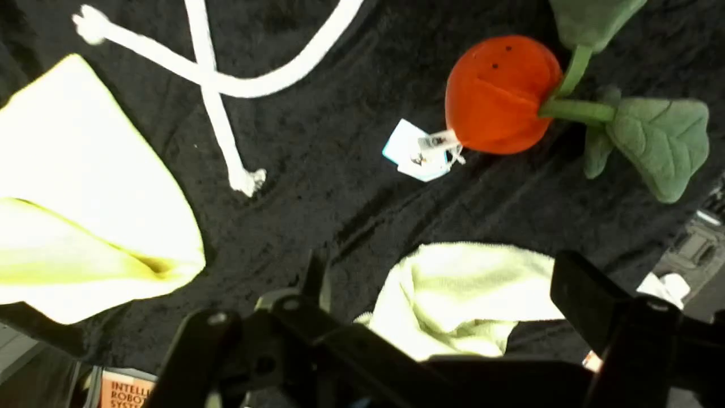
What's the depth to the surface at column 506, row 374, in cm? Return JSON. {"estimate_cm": 9.1}
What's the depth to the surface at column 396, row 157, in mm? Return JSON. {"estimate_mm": 341}
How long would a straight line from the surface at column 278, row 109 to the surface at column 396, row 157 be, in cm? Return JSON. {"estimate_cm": 10.3}
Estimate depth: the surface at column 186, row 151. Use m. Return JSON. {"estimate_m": 0.352}
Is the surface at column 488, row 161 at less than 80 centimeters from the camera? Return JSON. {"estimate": true}
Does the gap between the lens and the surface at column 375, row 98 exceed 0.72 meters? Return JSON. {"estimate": false}
